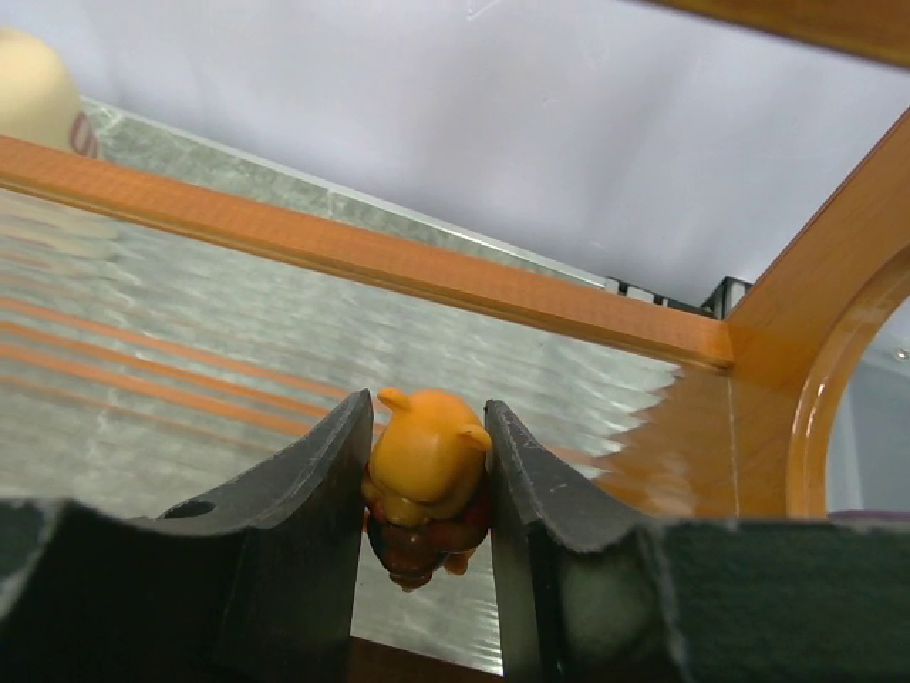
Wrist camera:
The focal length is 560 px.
Is the orange bear figurine less than 3 centimetres from where the fingers end? True or false?
False.
